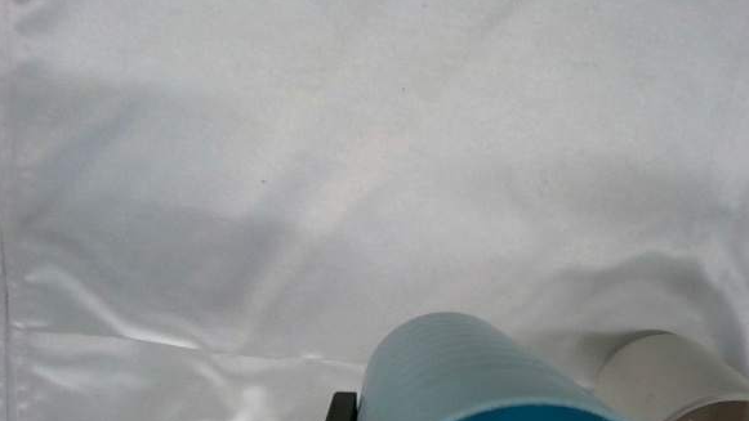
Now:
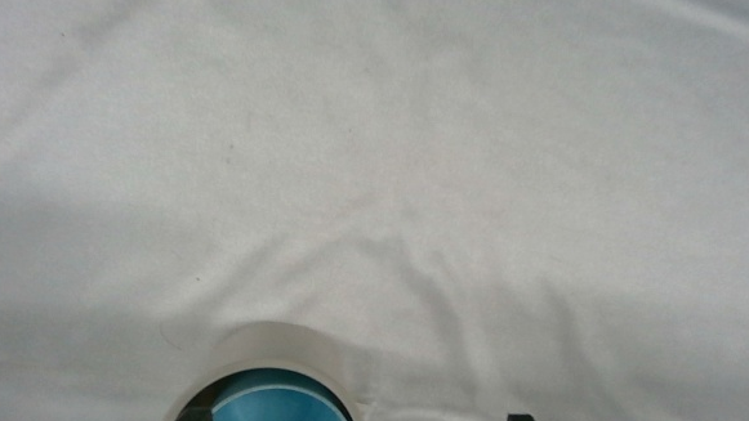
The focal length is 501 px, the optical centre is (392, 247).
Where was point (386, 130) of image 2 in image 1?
[690, 163]
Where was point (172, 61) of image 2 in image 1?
[499, 110]
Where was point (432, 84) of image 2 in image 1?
[742, 114]
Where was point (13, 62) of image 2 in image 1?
[367, 123]
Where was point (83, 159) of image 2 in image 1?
[421, 203]
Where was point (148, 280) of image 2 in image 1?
[470, 301]
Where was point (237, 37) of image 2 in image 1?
[559, 84]
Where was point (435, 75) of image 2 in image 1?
[746, 105]
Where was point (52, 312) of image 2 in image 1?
[393, 328]
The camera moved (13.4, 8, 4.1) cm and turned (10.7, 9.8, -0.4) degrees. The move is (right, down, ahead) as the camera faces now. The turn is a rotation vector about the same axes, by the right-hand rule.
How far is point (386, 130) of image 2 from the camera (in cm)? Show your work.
Same point in image 1: (690, 163)
Lens distortion: small
Corrected for the turn = (690, 163) rotated by (-10.7, -9.8, 0.4) degrees = (581, 262)
Shift in x = 581 - 386 = 195 px
Pixels from centre = 581 - 392 = 189 px
Depth = (focal length · move right - pixels from centre · move ahead) / shift = (501 · 13.4 - 189 · 4.1) / 195 = (6713.4 - 774.9) / 195 = 5938.5 / 195 = 30.5 cm
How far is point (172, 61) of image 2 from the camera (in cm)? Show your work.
Same point in image 1: (499, 110)
Lens distortion: small
Corrected for the turn = (499, 110) rotated by (-10.7, -9.8, 0.4) degrees = (410, 209)
Shift in x = 410 - 172 = 238 px
Pixels from centre = 410 - 392 = 18 px
Depth = (focal length · move right - pixels from centre · move ahead) / shift = (501 · 13.4 - 18 · 4.1) / 238 = (6713.4 - 73.8) / 238 = 6639.6 / 238 = 27.9 cm
